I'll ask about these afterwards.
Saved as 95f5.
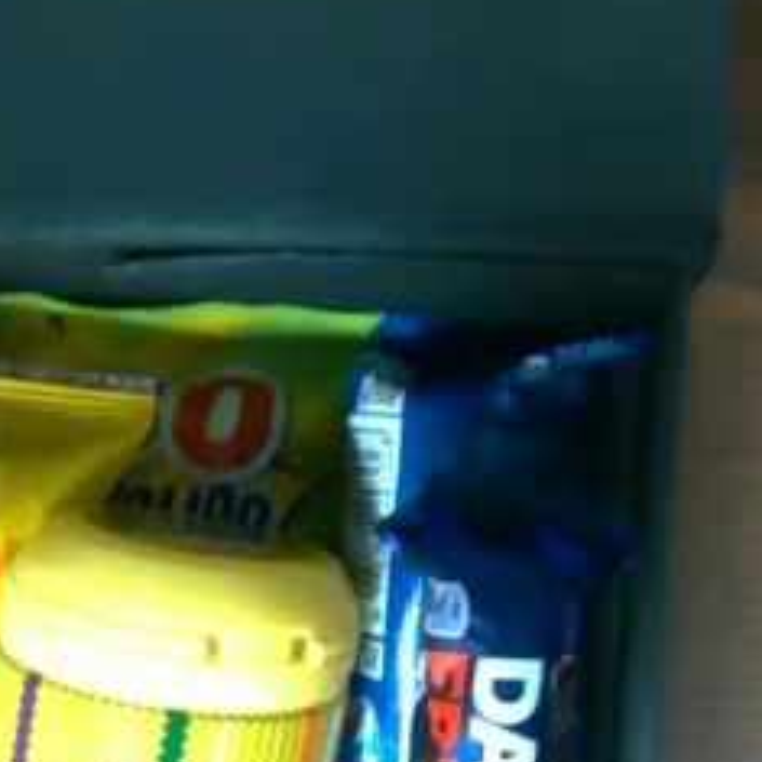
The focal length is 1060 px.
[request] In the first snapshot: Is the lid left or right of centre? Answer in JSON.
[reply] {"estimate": "left"}
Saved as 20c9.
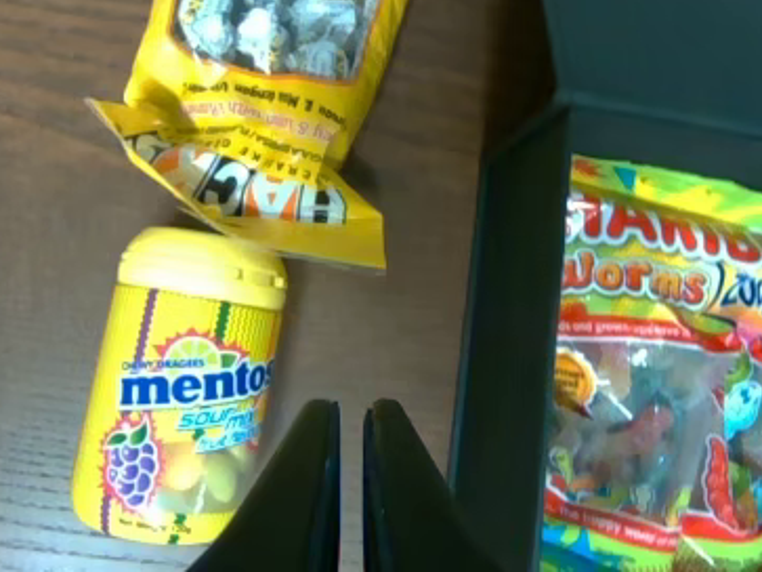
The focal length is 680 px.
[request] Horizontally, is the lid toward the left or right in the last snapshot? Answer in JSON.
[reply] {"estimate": "left"}
